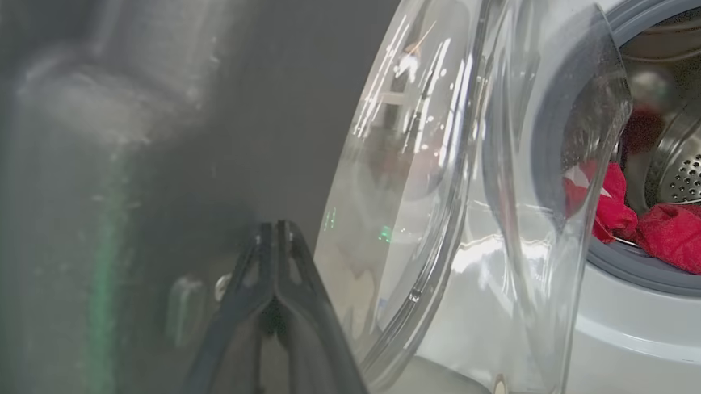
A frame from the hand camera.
**depth of the spot at (623, 303)**
19.2 inches

**depth of the spot at (656, 248)**
19.5 inches

**depth of the spot at (682, 266)**
18.5 inches

**depth of the spot at (620, 176)**
20.6 inches

